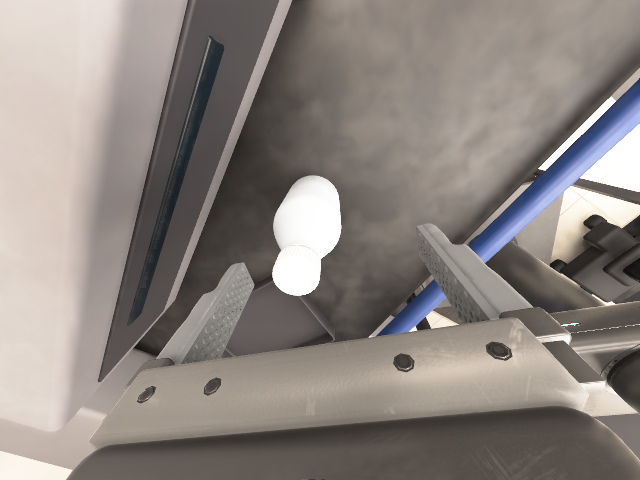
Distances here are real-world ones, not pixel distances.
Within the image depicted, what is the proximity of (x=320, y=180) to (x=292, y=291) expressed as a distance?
6.34 inches

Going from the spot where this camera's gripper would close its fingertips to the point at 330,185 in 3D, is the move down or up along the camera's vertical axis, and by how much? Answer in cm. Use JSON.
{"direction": "up", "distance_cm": 7.9}

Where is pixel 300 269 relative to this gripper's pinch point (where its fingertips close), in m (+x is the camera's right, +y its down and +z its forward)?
(-0.019, 0.009, 0.011)

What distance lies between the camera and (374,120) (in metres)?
0.28

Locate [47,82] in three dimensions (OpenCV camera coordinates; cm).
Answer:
(-10.8, -6.2, 9.4)

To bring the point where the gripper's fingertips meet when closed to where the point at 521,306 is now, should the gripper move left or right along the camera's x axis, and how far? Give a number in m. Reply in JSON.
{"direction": "right", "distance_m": 0.058}

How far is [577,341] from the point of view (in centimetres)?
43.8

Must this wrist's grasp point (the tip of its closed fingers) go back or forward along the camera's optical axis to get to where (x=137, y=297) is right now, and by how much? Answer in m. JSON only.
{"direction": "forward", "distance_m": 0.071}

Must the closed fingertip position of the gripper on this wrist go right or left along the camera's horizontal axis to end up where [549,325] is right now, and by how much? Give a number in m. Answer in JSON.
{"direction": "right", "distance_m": 0.059}

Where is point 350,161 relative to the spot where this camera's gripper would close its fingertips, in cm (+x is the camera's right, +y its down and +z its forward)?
(3.3, -11.2, 14.9)

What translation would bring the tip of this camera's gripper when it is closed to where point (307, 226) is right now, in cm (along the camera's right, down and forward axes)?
(-1.6, -2.3, 4.6)

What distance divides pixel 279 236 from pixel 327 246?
4.4 cm

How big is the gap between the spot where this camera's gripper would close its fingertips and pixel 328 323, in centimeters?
30.0

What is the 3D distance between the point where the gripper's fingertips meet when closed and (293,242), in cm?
4.4

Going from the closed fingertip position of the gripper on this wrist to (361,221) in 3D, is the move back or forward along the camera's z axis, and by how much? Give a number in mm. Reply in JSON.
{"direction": "forward", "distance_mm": 185}

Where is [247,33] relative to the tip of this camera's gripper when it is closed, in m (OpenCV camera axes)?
(-0.058, -0.160, 0.016)

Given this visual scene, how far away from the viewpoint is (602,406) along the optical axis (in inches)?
19.86

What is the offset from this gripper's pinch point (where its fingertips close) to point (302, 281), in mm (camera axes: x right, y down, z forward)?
(-18, 18, 15)

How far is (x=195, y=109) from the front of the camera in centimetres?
15.4

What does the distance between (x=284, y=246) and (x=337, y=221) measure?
0.06 meters
